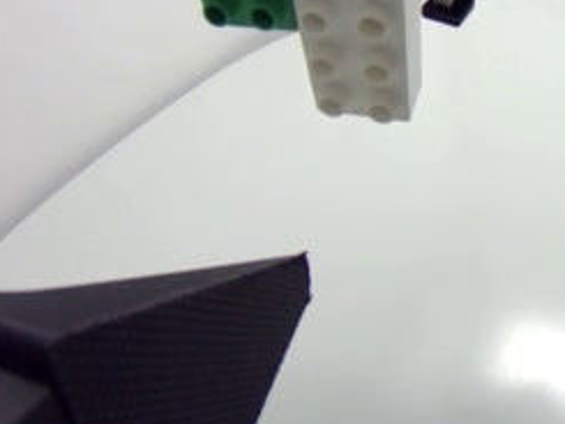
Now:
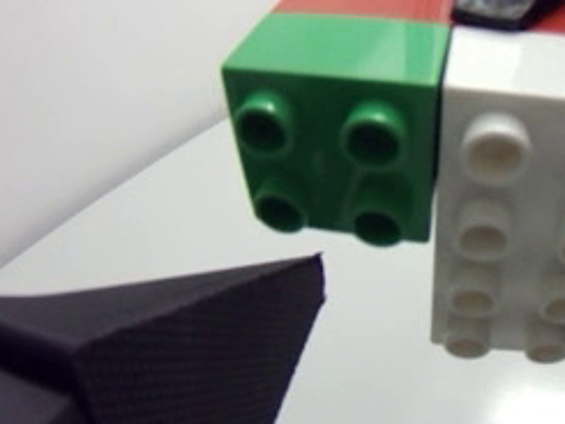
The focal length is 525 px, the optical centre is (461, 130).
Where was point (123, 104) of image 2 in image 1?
[121, 62]
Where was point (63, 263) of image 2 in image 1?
[71, 218]
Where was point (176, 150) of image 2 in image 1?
[175, 103]
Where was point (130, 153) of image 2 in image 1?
[130, 108]
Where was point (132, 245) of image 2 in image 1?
[137, 193]
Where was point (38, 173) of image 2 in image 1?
[42, 135]
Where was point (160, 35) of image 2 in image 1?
out of view
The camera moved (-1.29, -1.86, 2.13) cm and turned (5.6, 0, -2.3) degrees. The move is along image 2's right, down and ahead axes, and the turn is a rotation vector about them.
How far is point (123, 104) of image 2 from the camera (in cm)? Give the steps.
Match in image 1: (121, 62)
Lens distortion: too large to triangulate
Depth ≈ 58.9 cm
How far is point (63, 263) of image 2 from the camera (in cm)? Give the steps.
Match in image 1: (71, 218)
Lens distortion: too large to triangulate
Depth ≈ 43.9 cm
